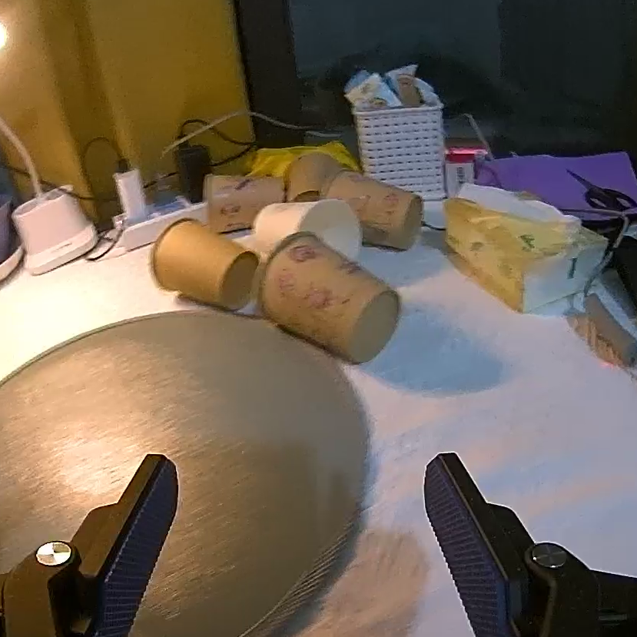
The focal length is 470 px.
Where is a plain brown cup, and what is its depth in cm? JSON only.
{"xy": [205, 272], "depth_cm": 37.1}
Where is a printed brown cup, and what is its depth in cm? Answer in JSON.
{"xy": [328, 299], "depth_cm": 29.5}
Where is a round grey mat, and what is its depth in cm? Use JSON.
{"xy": [169, 418], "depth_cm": 29.3}
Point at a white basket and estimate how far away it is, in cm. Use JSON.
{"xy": [399, 145], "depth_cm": 49.5}
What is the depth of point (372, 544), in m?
0.21
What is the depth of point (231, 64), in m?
0.51
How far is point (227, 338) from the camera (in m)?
0.36
